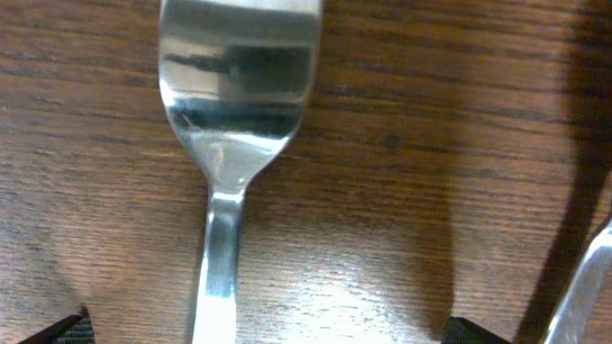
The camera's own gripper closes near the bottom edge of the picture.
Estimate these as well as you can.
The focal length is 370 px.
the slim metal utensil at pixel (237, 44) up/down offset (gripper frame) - 7.0 centimetres up
